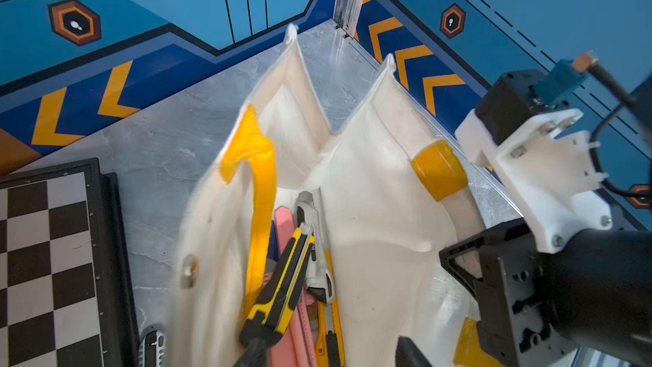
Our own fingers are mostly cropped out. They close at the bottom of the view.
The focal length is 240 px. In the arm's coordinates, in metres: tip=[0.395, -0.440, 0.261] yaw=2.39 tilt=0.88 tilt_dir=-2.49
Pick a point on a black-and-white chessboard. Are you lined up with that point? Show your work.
Black-and-white chessboard: at (63, 318)
Going straight down, the gripper lands at: (301, 333)
Error right in the picture: about -0.235 m
Error up in the picture: about 0.013 m
Picture right, in the arm's axes = (cos(yaw), sin(yaw)) = (cos(2.39), sin(2.39)) = (-0.731, 0.683)
Picture up, in the arm's axes = (-sin(yaw), cos(yaw)) = (-0.683, -0.731)
Move = error right * picture right + error up * picture up = -0.235 * (-0.731, 0.683) + 0.013 * (-0.683, -0.731) = (0.163, -0.170) m
Target = tip + move = (0.395, -0.440) + (0.163, -0.170) = (0.558, -0.610) m
Distance to move = sqrt(0.163^2 + (-0.170)^2) = 0.236 m
Lined up (within 0.02 m)? 0.236 >= 0.02, so no
